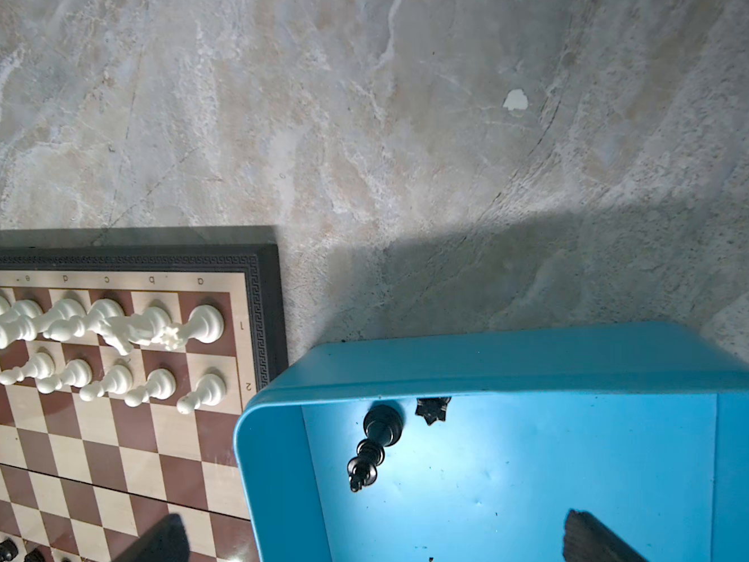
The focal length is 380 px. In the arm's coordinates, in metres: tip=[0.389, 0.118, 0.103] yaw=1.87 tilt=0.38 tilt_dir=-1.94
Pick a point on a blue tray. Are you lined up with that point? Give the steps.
Blue tray: pixel (619, 422)
Going straight down, the gripper lands at: (428, 382)
Error right in the image ≈ 0.081 m
Error up in the image ≈ -0.007 m
Image right, in the arm's axes = (cos(yaw), sin(yaw)) = (cos(1.87), sin(1.87)) = (-0.295, 0.956)
Image up, in the arm's axes = (-sin(yaw), cos(yaw)) = (-0.956, -0.295)
Move = error right × image right + error up × image up = 0.081 × (-0.295, 0.956) + (-0.007) × (-0.956, -0.295) = (-0.017, 0.080) m
Target = tip + move = (0.389, 0.118) + (-0.017, 0.080) = (0.372, 0.198) m
Length of the move = √((-0.017)² + 0.080²) = 0.082 m
Lined up (within 0.02 m)? 0.082 ≥ 0.02, so no
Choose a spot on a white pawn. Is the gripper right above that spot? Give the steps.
White pawn: pixel (209, 391)
Going straight down, the gripper lands at: (428, 382)
Error right in the image ≈ -0.109 m
Error up in the image ≈ -0.008 m
Image right, in the arm's axes = (cos(yaw), sin(yaw)) = (cos(1.87), sin(1.87)) = (-0.295, 0.956)
Image up, in the arm's axes = (-sin(yaw), cos(yaw)) = (-0.956, -0.295)
Move = error right × image right + error up × image up = -0.109 × (-0.295, 0.956) + (-0.008) × (-0.956, -0.295) = (0.040, -0.102) m
Target = tip + move = (0.389, 0.118) + (0.040, -0.102) = (0.429, 0.016) m
Length of the move = √(0.040² + (-0.102)²) = 0.110 m
Lined up (within 0.02 m)? 0.110 ≥ 0.02, so no
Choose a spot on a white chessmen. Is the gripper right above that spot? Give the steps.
White chessmen: pixel (160, 386)
Going straight down, the gripper lands at: (428, 382)
Error right in the image ≈ -0.140 m
Error up in the image ≈ -0.010 m
Image right, in the arm's axes = (cos(yaw), sin(yaw)) = (cos(1.87), sin(1.87)) = (-0.295, 0.956)
Image up, in the arm's axes = (-sin(yaw), cos(yaw)) = (-0.956, -0.295)
Move = error right × image right + error up × image up = -0.140 × (-0.295, 0.956) + (-0.010) × (-0.956, -0.295) = (0.051, -0.131) m
Target = tip + move = (0.389, 0.118) + (0.051, -0.131) = (0.440, -0.013) m
Length of the move = √(0.051² + (-0.131)²) = 0.141 m
Lined up (within 0.02 m)? 0.141 ≥ 0.02, so no
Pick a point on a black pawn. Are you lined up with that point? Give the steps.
Black pawn: pixel (6, 551)
Going straight down, the gripper lands at: (428, 382)
Error right in the image ≈ -0.324 m
Error up in the image ≈ -0.164 m
Image right, in the arm's axes = (cos(yaw), sin(yaw)) = (cos(1.87), sin(1.87)) = (-0.295, 0.956)
Image up, in the arm's axes = (-sin(yaw), cos(yaw)) = (-0.956, -0.295)
Move = error right × image right + error up × image up = -0.324 × (-0.295, 0.956) + (-0.164) × (-0.956, -0.295) = (0.252, -0.261) m
Target = tip + move = (0.389, 0.118) + (0.252, -0.261) = (0.641, -0.143) m
Length of the move = √(0.252² + (-0.261)²) = 0.363 m
Lined up (within 0.02 m)? 0.363 ≥ 0.02, so no
